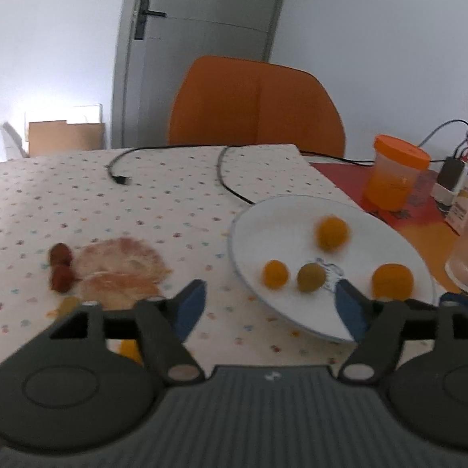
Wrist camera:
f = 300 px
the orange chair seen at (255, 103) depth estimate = 29 in
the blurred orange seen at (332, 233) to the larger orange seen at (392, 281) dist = 3 in
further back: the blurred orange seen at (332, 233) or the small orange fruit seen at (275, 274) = the blurred orange
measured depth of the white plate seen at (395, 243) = 13 in
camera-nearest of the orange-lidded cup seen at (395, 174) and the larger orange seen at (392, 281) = the larger orange
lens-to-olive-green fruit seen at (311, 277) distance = 10 in
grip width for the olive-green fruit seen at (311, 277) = 1 in
